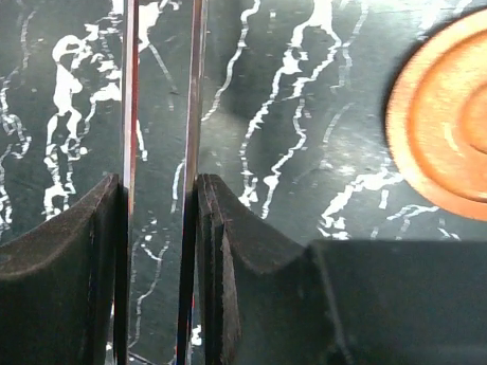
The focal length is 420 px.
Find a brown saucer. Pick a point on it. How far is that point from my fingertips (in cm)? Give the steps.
Where the fingertips would meet: pixel (160, 181), depth: about 14.9 cm
Brown saucer: pixel (468, 114), depth: about 20.7 cm
Forward = object depth - fingertip depth = 20.7 - 14.9 = 5.8 cm
Right of the fingertips: about 15.1 cm
Down from the fingertips: about -2.6 cm
Total distance = sqrt(forward^2 + right^2 + down^2) = sqrt(5.8^2 + 15.1^2 + (-2.6)^2) = 16.4 cm
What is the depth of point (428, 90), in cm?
20.6
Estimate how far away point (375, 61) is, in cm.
21.6
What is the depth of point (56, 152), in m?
0.28
